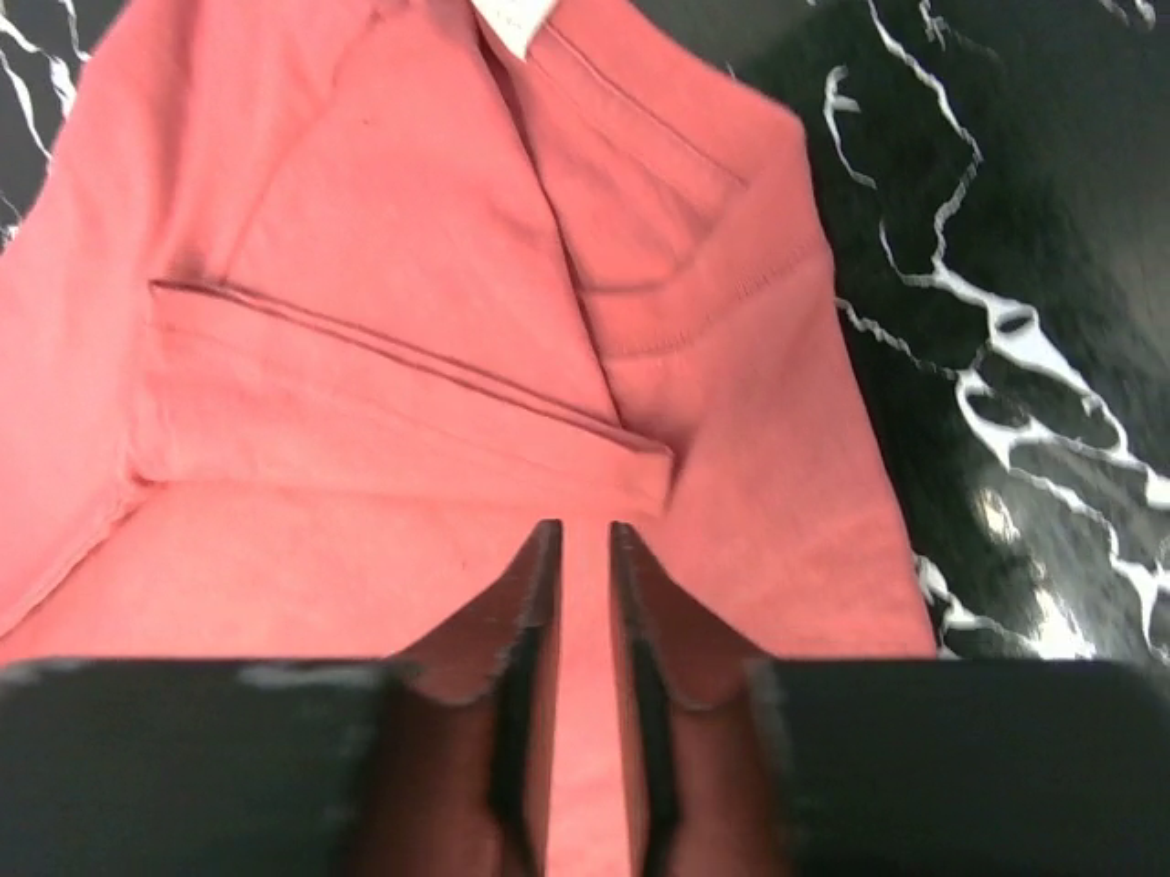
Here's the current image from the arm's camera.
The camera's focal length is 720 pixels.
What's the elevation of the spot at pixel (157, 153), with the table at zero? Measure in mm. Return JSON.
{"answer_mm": 16}
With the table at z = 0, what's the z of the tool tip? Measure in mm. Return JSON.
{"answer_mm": 58}
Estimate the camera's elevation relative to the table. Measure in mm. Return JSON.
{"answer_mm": 187}
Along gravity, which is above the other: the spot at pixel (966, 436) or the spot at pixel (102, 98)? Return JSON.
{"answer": "spot at pixel (102, 98)"}
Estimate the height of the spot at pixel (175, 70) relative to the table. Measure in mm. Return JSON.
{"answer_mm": 17}
